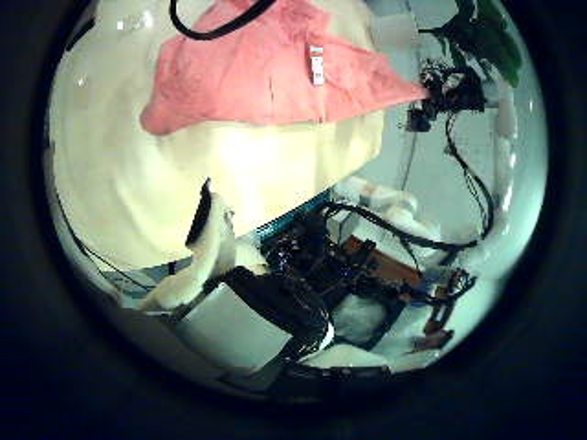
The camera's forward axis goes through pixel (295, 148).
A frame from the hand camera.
1. How far does the camera sit from the surface at (343,59)?
Options: 69.6 cm | 32.0 cm | 14.7 cm
32.0 cm
2. What's the distance to the surface at (191,105) from the camera position?
Options: 8.0 cm | 15.1 cm
15.1 cm
3. What's the range from the camera to the surface at (371,180)?
Options: 212.7 cm | 363.8 cm | 622.0 cm | 124.4 cm
124.4 cm
4. does the surface at (177,147) sit further than 9.1 cm away from the lens
Options: No | Yes
Yes
5. Looking at this photo, what's the depth of the surface at (411,127)?
Options: 32.0 cm | 57.9 cm
32.0 cm
6. Camera distance of the surface at (331,142)?
Options: 39.2 cm | 84.6 cm | 18.2 cm | 8.5 cm
39.2 cm
